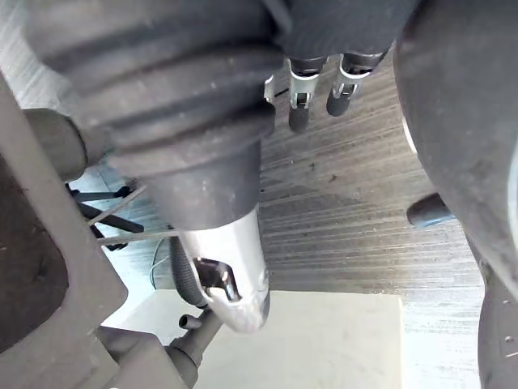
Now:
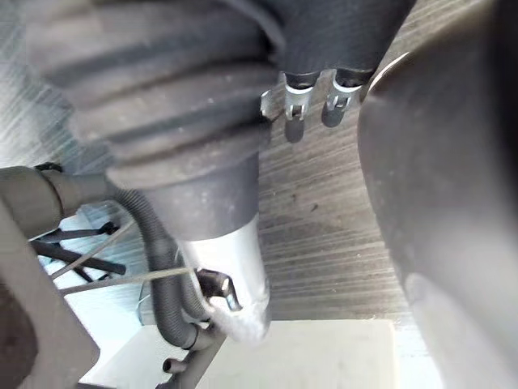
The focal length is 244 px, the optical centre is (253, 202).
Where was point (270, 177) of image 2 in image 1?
[289, 144]
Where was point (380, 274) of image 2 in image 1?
[394, 249]
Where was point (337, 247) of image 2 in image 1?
[352, 220]
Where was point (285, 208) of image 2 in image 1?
[302, 179]
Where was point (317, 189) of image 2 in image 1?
[338, 159]
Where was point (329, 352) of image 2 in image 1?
[335, 322]
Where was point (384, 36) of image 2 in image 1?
moved
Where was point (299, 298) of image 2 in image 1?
[310, 269]
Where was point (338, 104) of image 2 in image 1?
moved
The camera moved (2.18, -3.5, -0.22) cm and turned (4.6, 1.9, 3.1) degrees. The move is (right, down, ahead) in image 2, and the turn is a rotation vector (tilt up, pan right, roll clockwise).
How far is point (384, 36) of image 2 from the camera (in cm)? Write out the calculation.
Match in image 1: it moved, so can't triangulate
Depth by eye ≈ 8.9 cm
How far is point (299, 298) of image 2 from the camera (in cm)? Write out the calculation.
Match in image 1: (310, 269)
Lens distortion: small
Corrected for the turn = (310, 269) rotated by (-4.6, -1.9, -3.1) degrees = (307, 287)
Parallax in y = 287 − 298 = -11 px
Pixels from centre = 287 − 202 = 85 px
Depth = (focal length × move down − pixels from centre × move ahead) ÷ parallax = (244 × (-3.5) − 85 × (-0.22)) ÷ (-11) = (-854 − (-18.7)) ÷ (-11) = -835.3 ÷ (-11) = 75.9 cm
